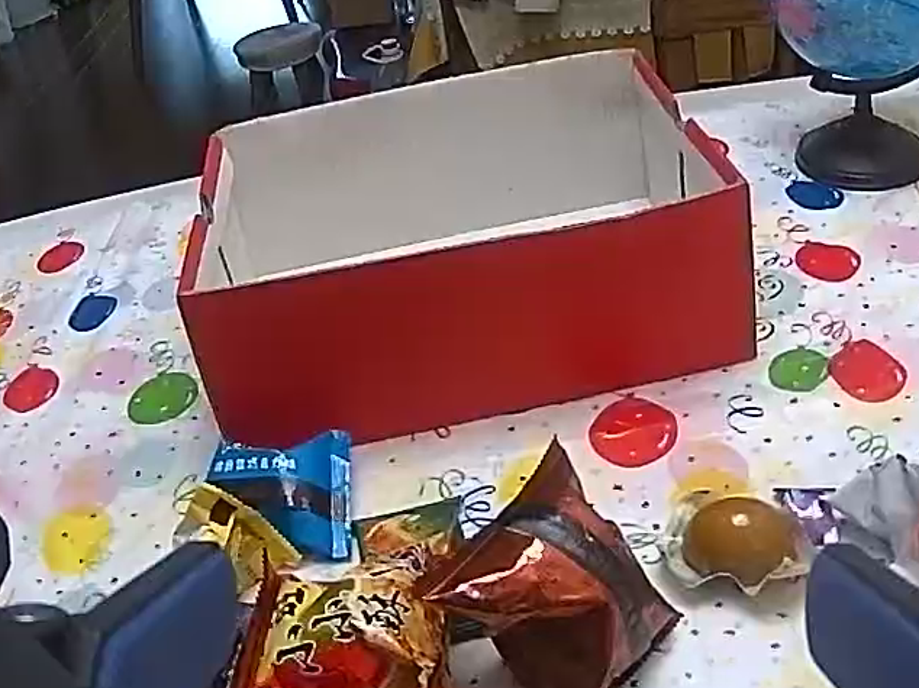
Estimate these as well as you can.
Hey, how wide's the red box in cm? 27.4cm
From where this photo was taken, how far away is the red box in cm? 49.7cm
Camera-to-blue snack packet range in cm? 49.0cm
